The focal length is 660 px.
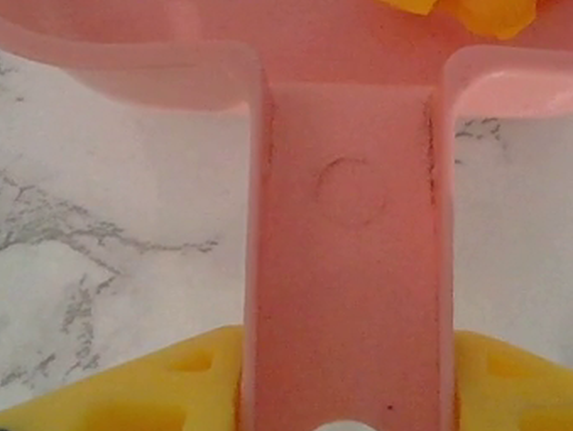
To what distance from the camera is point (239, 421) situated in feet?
0.253

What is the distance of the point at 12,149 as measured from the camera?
0.142 meters

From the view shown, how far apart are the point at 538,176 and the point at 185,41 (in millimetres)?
74

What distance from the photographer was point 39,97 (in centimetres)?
14.0

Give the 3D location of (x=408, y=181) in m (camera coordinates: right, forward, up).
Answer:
(0.016, 0.088, 0.005)

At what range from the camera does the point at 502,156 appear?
0.128 meters

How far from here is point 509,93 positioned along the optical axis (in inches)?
3.71

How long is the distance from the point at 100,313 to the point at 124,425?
0.213ft

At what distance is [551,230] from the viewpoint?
0.417 ft

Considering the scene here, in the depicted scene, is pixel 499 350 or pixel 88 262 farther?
pixel 88 262

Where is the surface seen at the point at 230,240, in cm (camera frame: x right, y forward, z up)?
(-1.1, 13.6, -0.5)

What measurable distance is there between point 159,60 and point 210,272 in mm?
59

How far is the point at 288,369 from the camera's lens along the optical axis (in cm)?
8.4

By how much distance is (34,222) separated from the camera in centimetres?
14.1

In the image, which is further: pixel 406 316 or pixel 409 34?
pixel 409 34

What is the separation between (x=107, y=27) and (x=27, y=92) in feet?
0.080

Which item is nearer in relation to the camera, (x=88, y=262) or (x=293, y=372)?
(x=293, y=372)

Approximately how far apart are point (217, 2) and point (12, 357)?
0.274 feet

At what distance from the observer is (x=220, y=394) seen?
0.252 ft

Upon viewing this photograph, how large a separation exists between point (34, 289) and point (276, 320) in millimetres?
76

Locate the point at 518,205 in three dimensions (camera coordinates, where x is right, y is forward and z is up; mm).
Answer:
(46, 128, 2)
